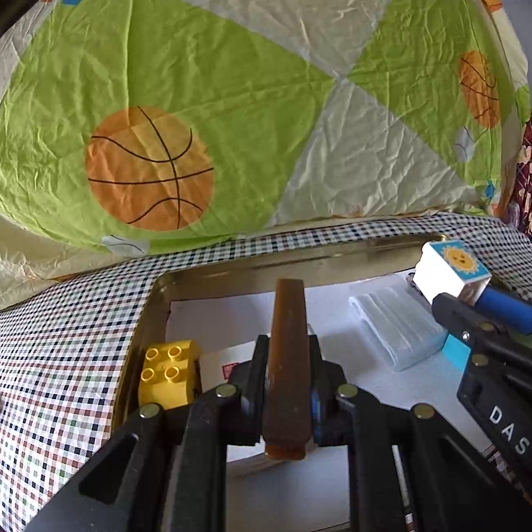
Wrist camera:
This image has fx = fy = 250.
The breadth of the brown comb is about 0.016 metres.
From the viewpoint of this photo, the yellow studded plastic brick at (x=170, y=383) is 0.119 metres away.
